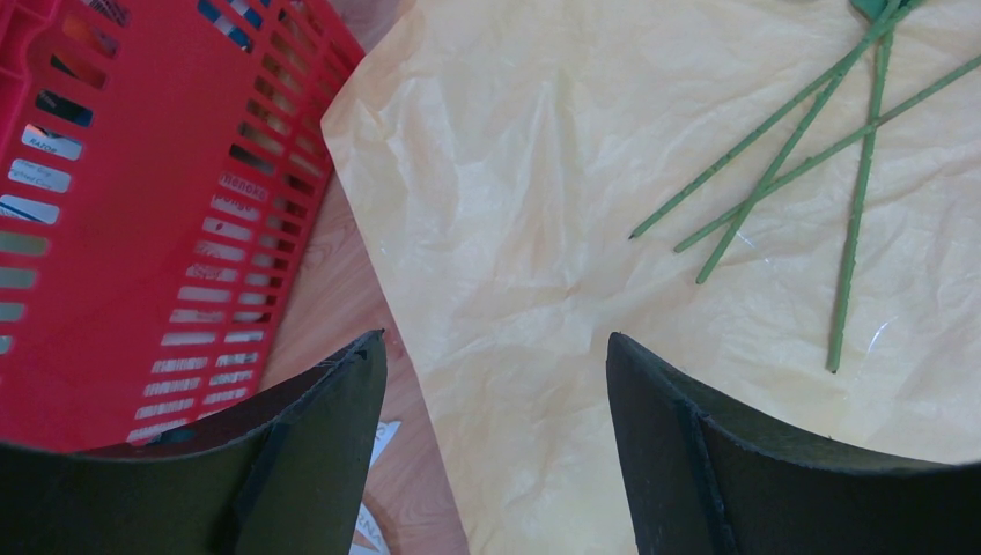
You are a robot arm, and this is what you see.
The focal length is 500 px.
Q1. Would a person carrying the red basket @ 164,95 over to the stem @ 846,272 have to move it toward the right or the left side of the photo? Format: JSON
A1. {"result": "right"}

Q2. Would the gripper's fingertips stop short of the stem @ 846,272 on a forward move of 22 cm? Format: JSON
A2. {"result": false}

